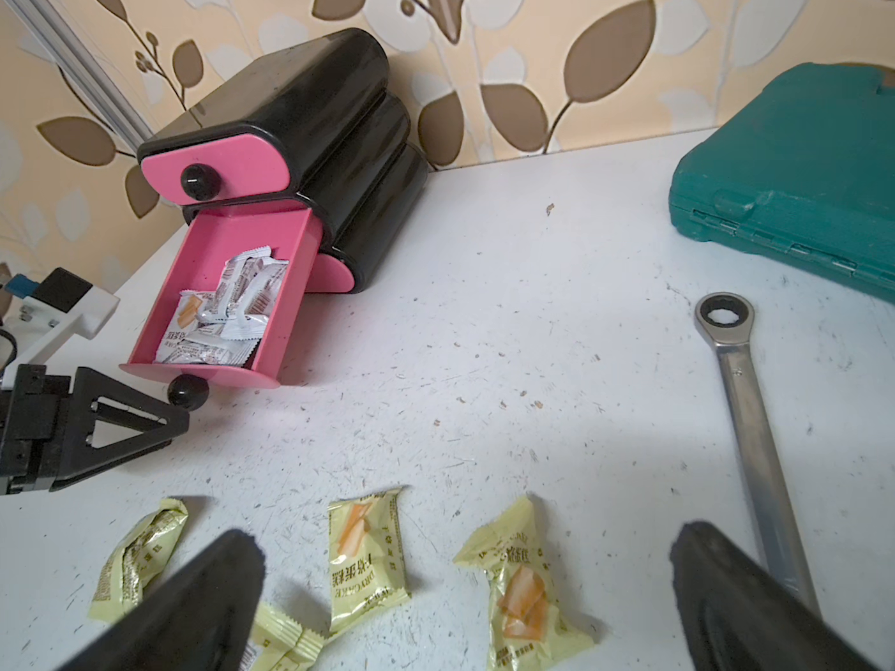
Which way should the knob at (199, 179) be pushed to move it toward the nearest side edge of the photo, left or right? Left.
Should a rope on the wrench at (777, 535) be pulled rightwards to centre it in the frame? No.
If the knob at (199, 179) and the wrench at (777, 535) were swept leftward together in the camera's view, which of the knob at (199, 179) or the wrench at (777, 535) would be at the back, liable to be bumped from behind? The wrench.
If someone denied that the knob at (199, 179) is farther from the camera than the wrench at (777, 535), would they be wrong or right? Wrong.
